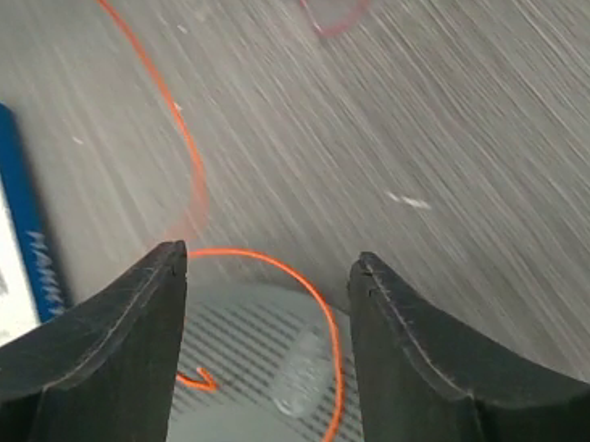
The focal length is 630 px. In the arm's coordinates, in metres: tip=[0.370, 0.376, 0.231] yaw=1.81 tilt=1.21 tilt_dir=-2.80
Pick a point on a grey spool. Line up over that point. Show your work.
Grey spool: pixel (250, 333)
Where the gripper would land: (373, 338)
Gap right in the picture ≈ -0.048 m
Gap up in the picture ≈ -0.002 m
Picture right, in the arm's axes = (cos(yaw), sin(yaw)) = (cos(1.81), sin(1.81)) = (-0.237, 0.972)
Picture up, in the arm's axes = (-sin(yaw), cos(yaw)) = (-0.972, -0.237)
Move = gap right × picture right + gap up × picture up = -0.048 × (-0.237, 0.972) + (-0.002) × (-0.972, -0.237) = (0.013, -0.046) m
New position = tip + move = (0.370, 0.376) + (0.013, -0.046) = (0.383, 0.330) m
Length of the move = √(0.013² + (-0.046)²) = 0.048 m
Lined up before the move (within 0.02 m)? 0.048 ≥ 0.02, so no
